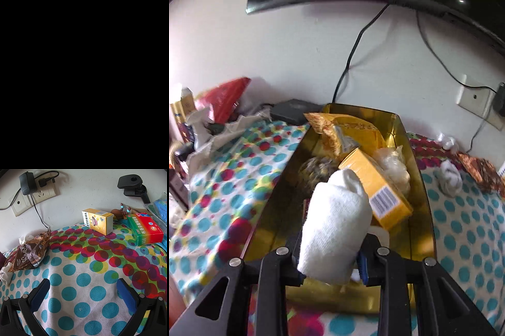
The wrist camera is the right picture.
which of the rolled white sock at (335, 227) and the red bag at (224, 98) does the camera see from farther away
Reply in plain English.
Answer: Between the rolled white sock at (335, 227) and the red bag at (224, 98), the greater distance from the camera belongs to the red bag.
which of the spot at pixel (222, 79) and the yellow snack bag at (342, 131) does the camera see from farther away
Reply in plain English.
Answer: Between the spot at pixel (222, 79) and the yellow snack bag at (342, 131), the greater distance from the camera belongs to the spot at pixel (222, 79).
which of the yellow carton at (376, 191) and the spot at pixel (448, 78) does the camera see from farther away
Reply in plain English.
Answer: Between the yellow carton at (376, 191) and the spot at pixel (448, 78), the greater distance from the camera belongs to the spot at pixel (448, 78).
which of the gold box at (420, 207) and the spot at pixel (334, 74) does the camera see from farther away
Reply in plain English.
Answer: Between the gold box at (420, 207) and the spot at pixel (334, 74), the greater distance from the camera belongs to the spot at pixel (334, 74).
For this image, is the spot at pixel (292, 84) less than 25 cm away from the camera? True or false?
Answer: False.
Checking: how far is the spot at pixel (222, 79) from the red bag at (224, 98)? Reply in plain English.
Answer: The distance separating the spot at pixel (222, 79) and the red bag at (224, 98) is roughly 0.193 m.
